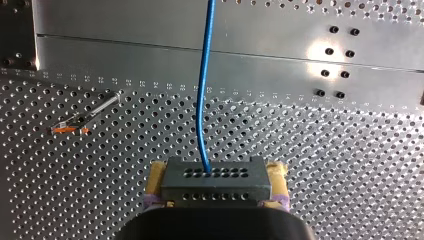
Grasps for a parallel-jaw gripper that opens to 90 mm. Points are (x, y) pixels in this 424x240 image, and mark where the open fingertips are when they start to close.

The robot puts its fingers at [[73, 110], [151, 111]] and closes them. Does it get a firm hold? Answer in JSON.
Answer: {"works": false, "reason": "slips"}

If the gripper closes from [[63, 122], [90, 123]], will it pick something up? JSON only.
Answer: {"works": false, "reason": "too_narrow"}

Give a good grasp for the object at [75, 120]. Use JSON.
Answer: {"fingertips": [[38, 122], [115, 122]]}

